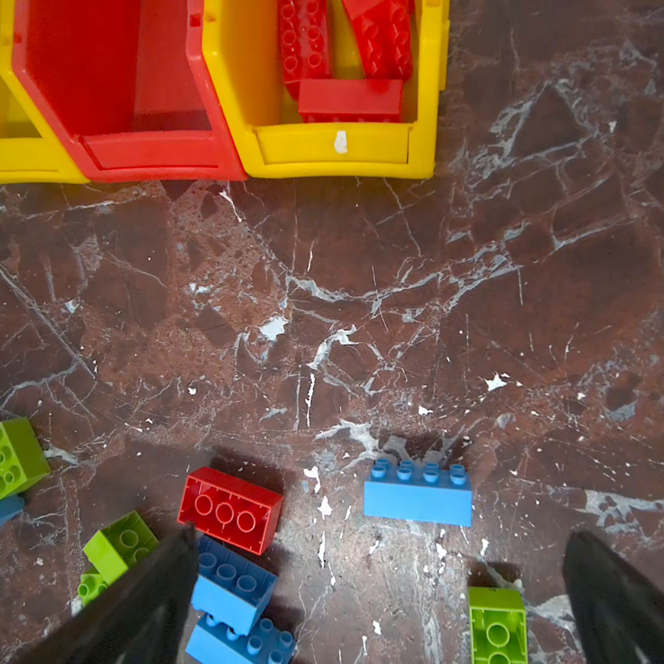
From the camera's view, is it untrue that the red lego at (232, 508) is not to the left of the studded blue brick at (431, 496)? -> yes
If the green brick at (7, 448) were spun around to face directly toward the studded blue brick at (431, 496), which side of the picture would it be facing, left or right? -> right
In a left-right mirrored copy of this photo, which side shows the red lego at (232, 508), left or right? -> right
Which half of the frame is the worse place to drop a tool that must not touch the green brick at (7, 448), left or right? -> left
